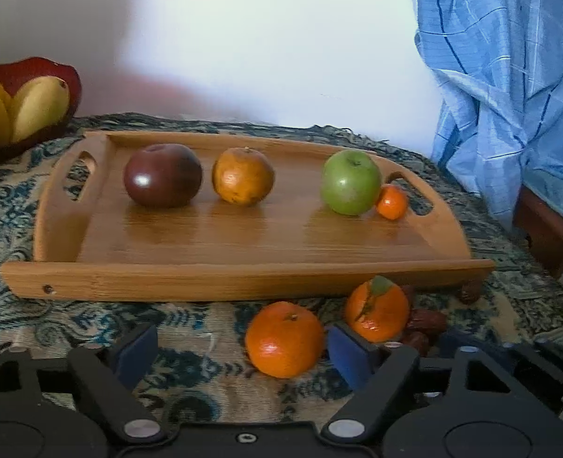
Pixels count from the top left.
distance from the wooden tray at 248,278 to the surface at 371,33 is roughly 26in
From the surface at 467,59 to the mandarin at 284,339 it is 29in.
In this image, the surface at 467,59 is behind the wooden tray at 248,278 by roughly 16in.
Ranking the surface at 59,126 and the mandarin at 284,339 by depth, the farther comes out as the surface at 59,126.
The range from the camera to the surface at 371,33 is 25in.
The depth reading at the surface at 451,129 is 28in.
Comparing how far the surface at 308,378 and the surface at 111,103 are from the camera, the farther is the surface at 111,103.
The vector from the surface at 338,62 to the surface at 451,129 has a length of 12in.
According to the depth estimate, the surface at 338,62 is 26in from the camera.
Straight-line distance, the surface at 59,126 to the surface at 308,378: 17in.
